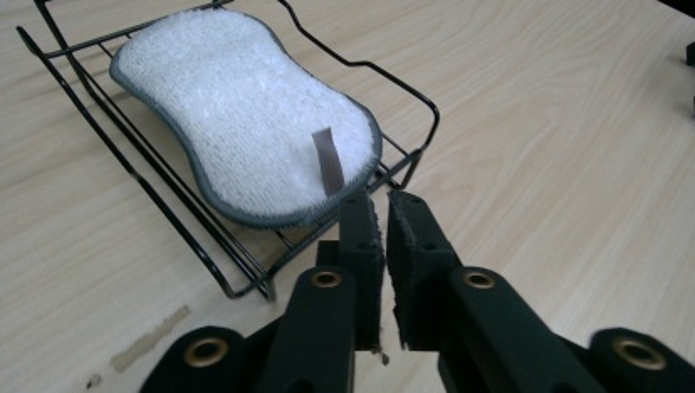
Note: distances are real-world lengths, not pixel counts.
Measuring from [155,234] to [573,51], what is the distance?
16.21 inches

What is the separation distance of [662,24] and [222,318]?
567mm

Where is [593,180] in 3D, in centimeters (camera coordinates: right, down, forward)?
(18.4, -1.2, 27.1)

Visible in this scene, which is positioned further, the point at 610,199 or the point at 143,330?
the point at 610,199

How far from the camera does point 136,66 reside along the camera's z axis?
0.640 feet

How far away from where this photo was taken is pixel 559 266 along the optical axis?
226mm

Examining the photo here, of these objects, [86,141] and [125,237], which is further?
[86,141]

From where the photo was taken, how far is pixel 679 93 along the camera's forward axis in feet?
1.16

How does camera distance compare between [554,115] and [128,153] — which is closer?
[128,153]

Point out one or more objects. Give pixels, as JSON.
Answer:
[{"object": "rack", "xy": [433, 113]}]

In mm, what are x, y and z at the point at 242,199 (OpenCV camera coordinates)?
(-48, 1, 166)

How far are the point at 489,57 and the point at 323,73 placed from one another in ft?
0.53

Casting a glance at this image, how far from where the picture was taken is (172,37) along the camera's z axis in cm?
20.7

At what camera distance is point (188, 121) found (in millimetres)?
180

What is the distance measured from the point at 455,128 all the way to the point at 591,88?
164mm

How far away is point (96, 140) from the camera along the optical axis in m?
0.22

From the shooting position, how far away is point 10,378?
153 millimetres

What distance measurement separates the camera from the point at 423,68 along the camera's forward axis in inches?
12.38
